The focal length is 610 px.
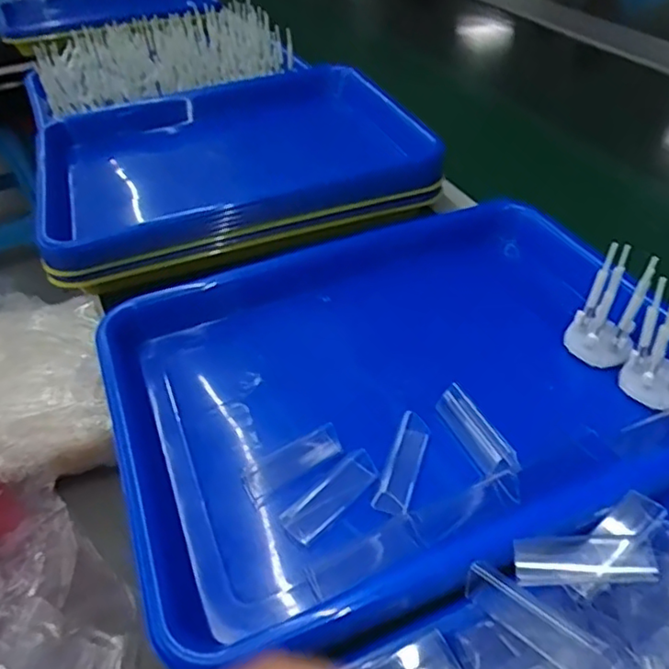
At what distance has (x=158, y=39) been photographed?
81.6 centimetres

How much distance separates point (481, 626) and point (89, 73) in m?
0.834

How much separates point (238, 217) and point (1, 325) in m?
0.814

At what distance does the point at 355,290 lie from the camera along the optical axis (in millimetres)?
452

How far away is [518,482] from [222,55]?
0.685 metres

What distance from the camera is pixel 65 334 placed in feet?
3.716

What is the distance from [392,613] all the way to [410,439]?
9.4 centimetres

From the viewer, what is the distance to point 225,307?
0.420m

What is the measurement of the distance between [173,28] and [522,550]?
81.2 cm

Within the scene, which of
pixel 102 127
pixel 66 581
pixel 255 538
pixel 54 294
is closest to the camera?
pixel 255 538

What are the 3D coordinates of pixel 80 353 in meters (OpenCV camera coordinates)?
(-0.447, 0.033, 1.078)

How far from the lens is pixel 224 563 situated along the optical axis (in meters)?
0.299

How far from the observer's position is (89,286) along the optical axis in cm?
44.8

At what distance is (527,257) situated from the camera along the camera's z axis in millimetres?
480

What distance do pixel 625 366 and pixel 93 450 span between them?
0.925 meters

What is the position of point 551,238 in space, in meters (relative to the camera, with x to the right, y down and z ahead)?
(0.169, -0.075, 0.475)

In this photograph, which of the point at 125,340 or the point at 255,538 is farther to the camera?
the point at 125,340

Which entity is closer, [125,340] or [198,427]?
[198,427]

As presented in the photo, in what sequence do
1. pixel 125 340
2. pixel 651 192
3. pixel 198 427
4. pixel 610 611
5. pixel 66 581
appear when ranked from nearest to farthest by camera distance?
pixel 610 611, pixel 198 427, pixel 125 340, pixel 66 581, pixel 651 192

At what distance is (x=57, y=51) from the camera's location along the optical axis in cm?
73.3

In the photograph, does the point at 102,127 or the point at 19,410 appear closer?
the point at 102,127

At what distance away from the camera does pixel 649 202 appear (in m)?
1.384

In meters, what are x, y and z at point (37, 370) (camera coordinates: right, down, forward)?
(-0.513, 0.063, 1.057)
